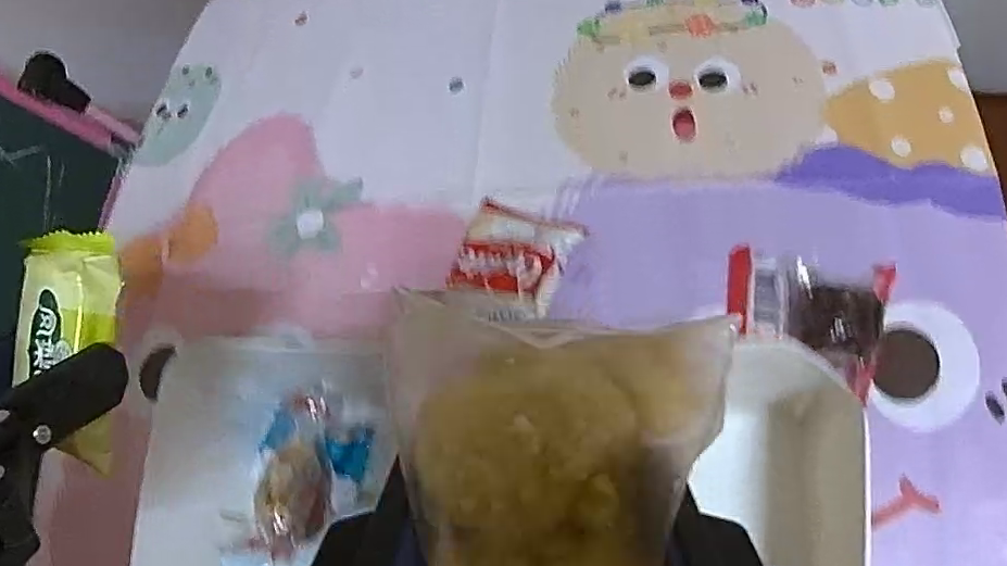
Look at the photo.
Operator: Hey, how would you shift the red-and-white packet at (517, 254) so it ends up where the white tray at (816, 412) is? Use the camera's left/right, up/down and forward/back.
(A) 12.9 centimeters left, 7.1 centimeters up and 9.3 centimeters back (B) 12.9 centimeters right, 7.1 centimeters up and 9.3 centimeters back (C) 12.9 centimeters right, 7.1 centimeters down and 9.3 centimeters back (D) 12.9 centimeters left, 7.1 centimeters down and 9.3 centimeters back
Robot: C
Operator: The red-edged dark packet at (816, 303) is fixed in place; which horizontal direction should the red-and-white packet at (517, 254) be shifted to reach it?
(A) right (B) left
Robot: A
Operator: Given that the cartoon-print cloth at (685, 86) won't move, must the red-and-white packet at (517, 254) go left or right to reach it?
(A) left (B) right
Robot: B
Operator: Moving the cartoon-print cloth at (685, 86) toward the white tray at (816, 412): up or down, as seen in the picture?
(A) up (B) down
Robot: B
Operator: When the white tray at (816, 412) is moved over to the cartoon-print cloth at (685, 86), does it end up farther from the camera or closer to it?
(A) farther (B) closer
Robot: A
